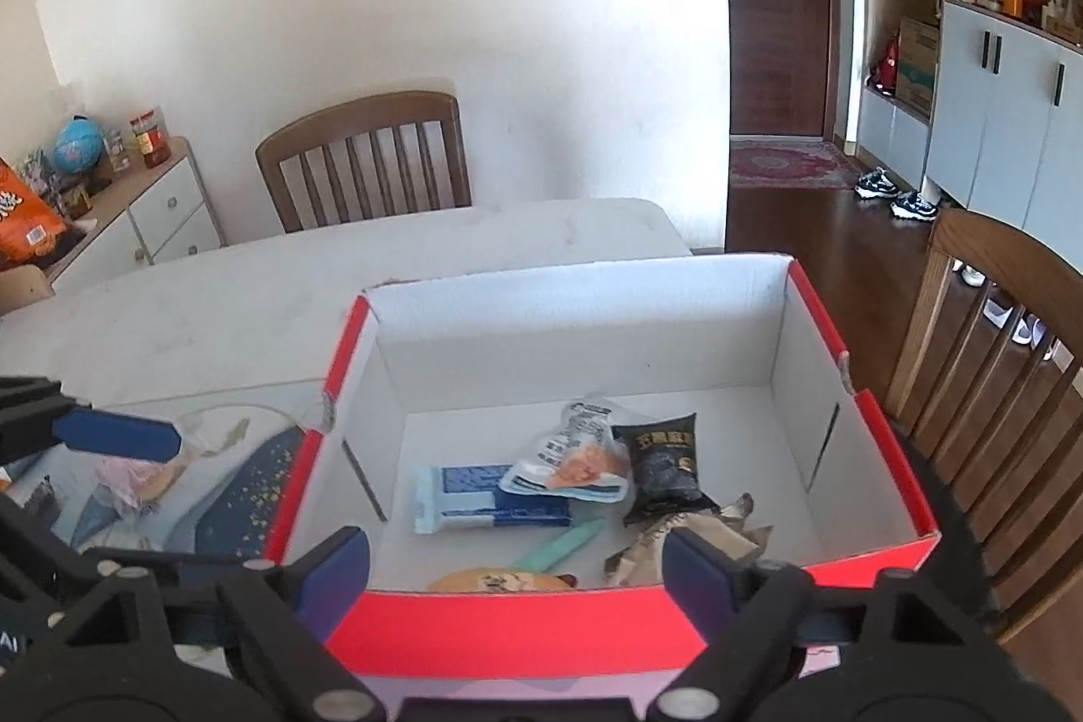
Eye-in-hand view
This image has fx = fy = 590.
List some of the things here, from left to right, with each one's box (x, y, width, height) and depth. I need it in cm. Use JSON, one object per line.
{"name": "blue globe", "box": [53, 117, 50, 57], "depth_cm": 102.8}
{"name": "glass jar", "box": [130, 109, 40, 59], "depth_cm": 108.4}
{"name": "wooden chair", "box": [256, 91, 216, 141], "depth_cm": 120.4}
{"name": "red and white box", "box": [268, 254, 671, 426], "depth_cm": 40.3}
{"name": "blue and white packet", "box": [414, 465, 157, 69], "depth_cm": 34.4}
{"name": "clear plastic snack packet", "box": [500, 399, 129, 104], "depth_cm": 34.9}
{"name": "brown crumpled packet", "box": [606, 493, 167, 93], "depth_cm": 27.6}
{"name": "black snack packet", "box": [613, 414, 105, 111], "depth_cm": 32.9}
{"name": "black sneaker", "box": [856, 168, 45, 31], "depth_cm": 211.9}
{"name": "white drawer cabinet", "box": [858, 88, 71, 100], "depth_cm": 206.0}
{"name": "black sneaker", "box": [890, 191, 49, 31], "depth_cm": 196.1}

